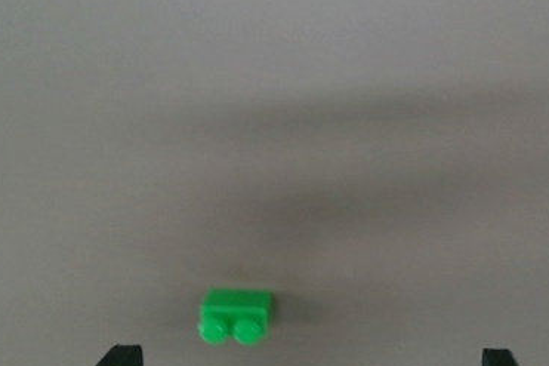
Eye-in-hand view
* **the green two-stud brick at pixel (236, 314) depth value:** 54.8 centimeters
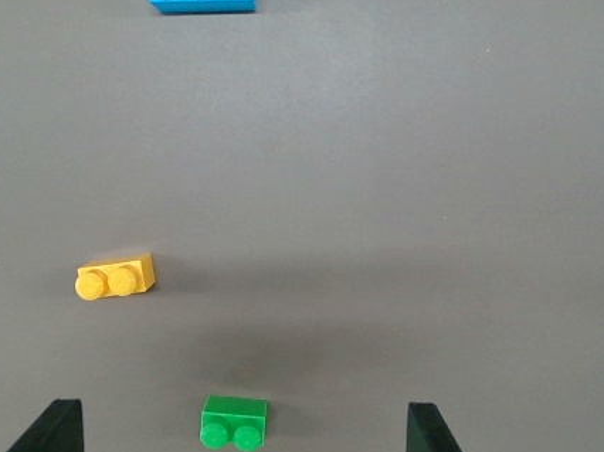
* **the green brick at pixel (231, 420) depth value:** 53.2 centimeters
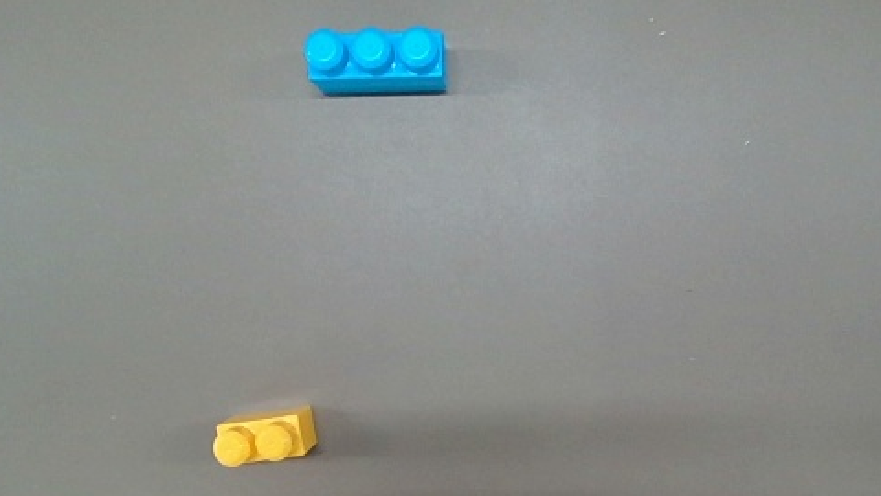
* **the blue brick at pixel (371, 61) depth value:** 48.6 centimeters
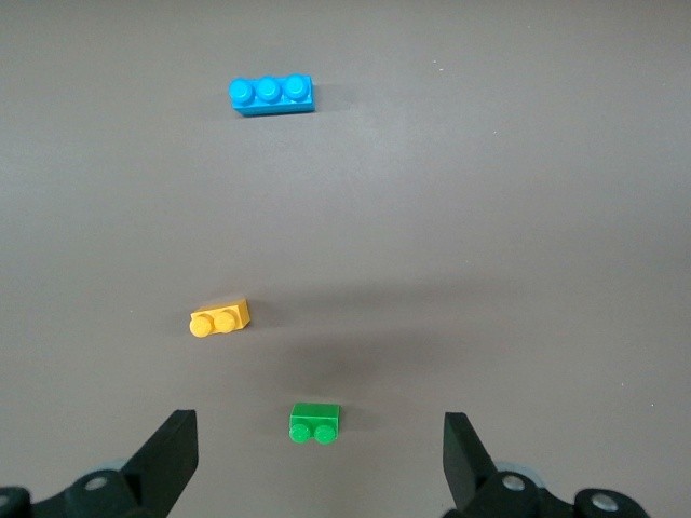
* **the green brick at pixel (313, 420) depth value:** 54.2 centimeters
